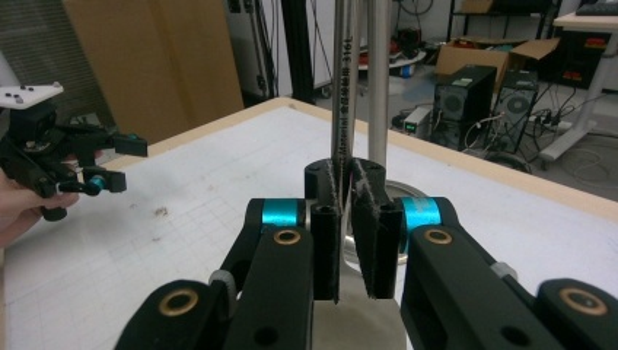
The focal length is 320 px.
From the camera's point of view, which is nearer: the spot at pixel [108, 180] or the shank @ [343, 88]?
1) the spot at pixel [108, 180]
2) the shank @ [343, 88]
Answer: 2
What's the front-to-back distance from the pole @ [378, 80] to the spot at pixel [417, 136], relative to the camera?
1) 146.4 centimetres
2) 87.7 centimetres
3) 52.6 centimetres
Answer: 1
Judging from the image, how far is the shank @ [343, 88] from the spot at pixel [417, 136]?
1) 175.3 centimetres
2) 95.4 centimetres
Answer: 1
Distance of the spot at pixel [575, 91] relative to the pole @ [378, 80]?
1) 1027.3 centimetres
2) 266.1 centimetres
3) 417.4 centimetres
4) 654.8 centimetres
Answer: 2
Compare the spot at pixel [139, 126] with the spot at pixel [96, 117]: which one is closer to the camera?
1) the spot at pixel [139, 126]
2) the spot at pixel [96, 117]
Answer: 1
Find the depth of the spot at pixel [436, 161].
1) 46.0 centimetres
2) 22.3 centimetres
Answer: 1
From this vantage point, how far off is the spot at pixel [575, 91]?
1) 124.9 centimetres
2) 218.1 centimetres
Answer: 2
From the spot at pixel [108, 180], how far is the spot at pixel [436, 161]?
1) 41.8 centimetres
2) 21.3 centimetres
Answer: 1
